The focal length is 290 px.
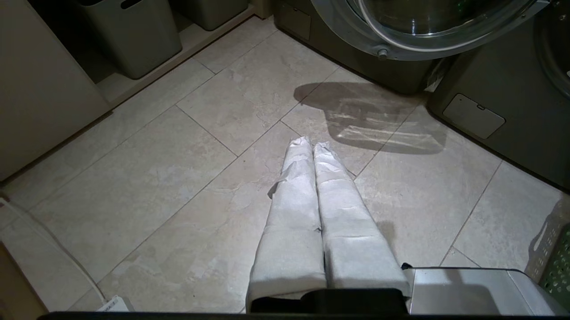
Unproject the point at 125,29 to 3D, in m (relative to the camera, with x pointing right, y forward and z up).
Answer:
(-0.512, 0.929, 0.425)

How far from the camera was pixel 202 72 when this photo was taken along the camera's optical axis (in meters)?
1.178

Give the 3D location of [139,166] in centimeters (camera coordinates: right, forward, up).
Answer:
(-48.7, 96.7, -1.7)

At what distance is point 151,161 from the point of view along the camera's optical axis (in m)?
0.975

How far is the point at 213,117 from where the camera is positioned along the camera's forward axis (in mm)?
1066

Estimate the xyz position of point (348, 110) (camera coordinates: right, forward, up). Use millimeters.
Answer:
(240, 1088, 194)

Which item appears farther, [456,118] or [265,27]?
[265,27]

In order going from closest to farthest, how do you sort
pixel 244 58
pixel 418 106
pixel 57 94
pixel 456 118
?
pixel 57 94 → pixel 456 118 → pixel 418 106 → pixel 244 58

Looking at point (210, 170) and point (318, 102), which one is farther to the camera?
point (318, 102)

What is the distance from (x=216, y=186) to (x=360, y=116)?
0.574 metres

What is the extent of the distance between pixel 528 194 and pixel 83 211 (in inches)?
55.43

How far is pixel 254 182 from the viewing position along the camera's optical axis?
0.941 metres

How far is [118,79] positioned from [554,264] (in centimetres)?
152.3

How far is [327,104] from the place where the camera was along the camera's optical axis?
1.100 metres

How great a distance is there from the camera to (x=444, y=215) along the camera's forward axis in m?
0.887

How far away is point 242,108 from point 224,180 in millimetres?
301

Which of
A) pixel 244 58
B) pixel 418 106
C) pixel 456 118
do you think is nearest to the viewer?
pixel 456 118

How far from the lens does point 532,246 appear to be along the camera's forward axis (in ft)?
2.762

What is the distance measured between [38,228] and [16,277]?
14.2cm

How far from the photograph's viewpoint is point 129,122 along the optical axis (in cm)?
105.3

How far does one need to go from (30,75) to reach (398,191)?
1.132m

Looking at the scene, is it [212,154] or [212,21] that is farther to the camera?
[212,21]

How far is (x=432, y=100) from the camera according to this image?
1.046 metres
